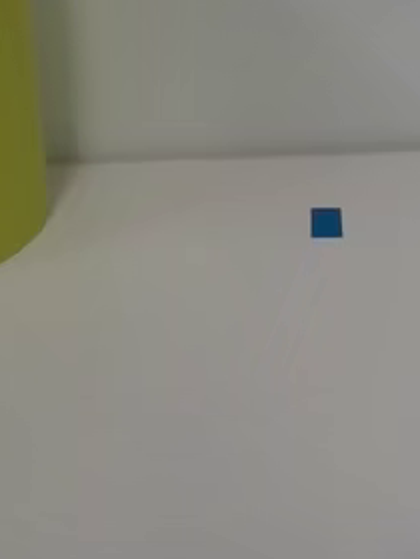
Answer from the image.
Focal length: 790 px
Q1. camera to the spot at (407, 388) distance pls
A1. 0.369 metres.

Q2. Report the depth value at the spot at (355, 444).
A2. 0.342 metres.

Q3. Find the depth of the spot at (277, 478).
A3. 0.327 metres.

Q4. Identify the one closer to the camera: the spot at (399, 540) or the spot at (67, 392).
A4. The spot at (399, 540).

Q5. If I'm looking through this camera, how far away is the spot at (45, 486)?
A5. 0.329 metres.

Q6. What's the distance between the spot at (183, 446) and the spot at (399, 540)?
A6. 0.097 metres.

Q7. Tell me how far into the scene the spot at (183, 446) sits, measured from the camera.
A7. 0.345 metres.

